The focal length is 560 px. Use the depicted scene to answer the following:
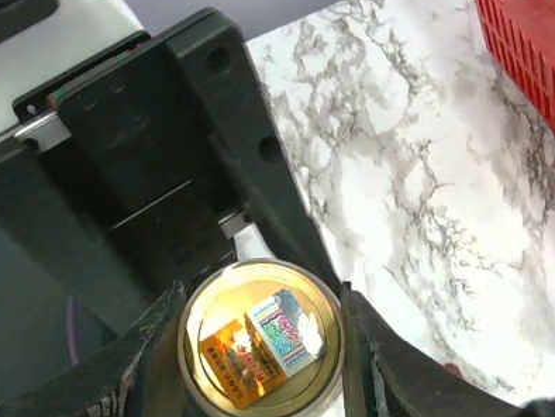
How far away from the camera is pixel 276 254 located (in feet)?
0.631

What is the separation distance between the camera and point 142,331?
0.365 ft

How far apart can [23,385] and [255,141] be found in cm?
53.7

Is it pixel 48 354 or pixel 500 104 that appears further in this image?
pixel 48 354

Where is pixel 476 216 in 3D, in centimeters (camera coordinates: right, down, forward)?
(18.1, 0.7, 49.8)

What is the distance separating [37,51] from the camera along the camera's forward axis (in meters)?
0.163

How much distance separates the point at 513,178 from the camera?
1.648 feet

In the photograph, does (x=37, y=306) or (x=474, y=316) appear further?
(x=37, y=306)

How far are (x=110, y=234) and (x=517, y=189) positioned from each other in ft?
1.375

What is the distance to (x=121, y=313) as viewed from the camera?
0.176 meters

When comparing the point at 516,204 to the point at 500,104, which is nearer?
the point at 516,204

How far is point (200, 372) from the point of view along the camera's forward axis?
0.125m

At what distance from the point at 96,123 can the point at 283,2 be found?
60.0cm

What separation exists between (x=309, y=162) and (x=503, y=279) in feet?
0.765

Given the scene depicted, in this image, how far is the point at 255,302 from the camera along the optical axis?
0.130 metres

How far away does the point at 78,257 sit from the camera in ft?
0.544

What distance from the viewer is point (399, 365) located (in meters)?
0.091

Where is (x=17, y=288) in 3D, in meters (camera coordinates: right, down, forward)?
(-0.311, 0.095, 0.661)

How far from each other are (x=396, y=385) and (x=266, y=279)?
5.5 cm

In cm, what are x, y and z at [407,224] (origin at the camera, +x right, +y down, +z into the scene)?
(12.3, 1.6, 51.8)

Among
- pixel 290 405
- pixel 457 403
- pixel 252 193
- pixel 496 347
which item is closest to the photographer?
pixel 457 403

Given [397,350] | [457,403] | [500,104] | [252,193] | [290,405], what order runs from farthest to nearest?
[500,104] > [252,193] > [290,405] > [397,350] > [457,403]
